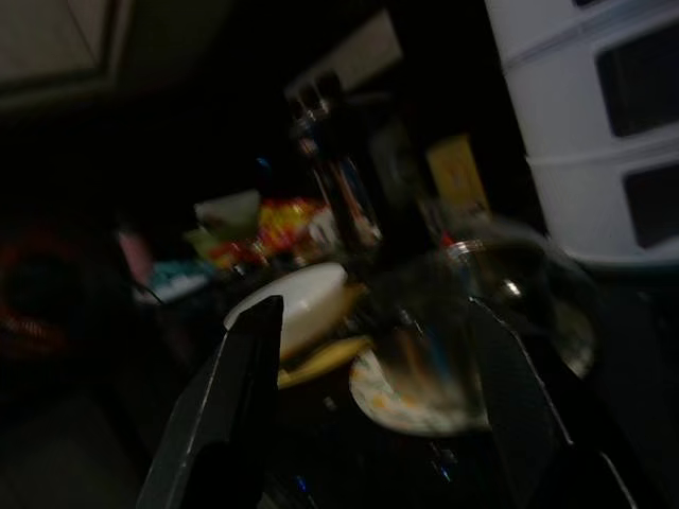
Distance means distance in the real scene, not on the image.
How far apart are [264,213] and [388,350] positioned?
0.694 metres

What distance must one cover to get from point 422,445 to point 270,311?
21.9 cm

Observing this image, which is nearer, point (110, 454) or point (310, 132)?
point (310, 132)

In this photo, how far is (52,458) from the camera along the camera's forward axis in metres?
0.833

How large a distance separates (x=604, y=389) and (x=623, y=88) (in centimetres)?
24.4

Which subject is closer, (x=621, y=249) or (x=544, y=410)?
(x=544, y=410)

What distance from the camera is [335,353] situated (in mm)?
435

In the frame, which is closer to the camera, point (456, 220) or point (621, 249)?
point (621, 249)

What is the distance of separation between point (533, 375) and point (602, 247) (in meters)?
0.378

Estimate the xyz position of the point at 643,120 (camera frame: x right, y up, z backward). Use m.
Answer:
(0.245, 0.101, -0.346)

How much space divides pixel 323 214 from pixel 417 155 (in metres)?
0.283

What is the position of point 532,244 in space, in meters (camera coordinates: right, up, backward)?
(0.142, 0.001, -0.318)

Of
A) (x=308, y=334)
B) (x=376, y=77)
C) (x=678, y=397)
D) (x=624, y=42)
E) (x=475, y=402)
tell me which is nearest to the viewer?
(x=678, y=397)

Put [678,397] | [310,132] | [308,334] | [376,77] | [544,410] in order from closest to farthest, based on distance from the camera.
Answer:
[544,410]
[678,397]
[308,334]
[310,132]
[376,77]

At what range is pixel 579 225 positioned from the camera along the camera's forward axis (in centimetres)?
40.6

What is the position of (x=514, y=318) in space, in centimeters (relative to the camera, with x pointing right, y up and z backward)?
(3.7, -1.6, -9.2)

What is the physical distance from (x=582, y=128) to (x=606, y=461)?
0.371 metres

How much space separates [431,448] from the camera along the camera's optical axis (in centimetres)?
26.7

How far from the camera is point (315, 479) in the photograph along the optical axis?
0.928ft

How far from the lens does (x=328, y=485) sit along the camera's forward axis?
10.72 inches

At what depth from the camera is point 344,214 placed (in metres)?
0.678

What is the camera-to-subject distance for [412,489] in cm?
24.3

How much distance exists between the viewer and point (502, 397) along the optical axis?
0.281ft
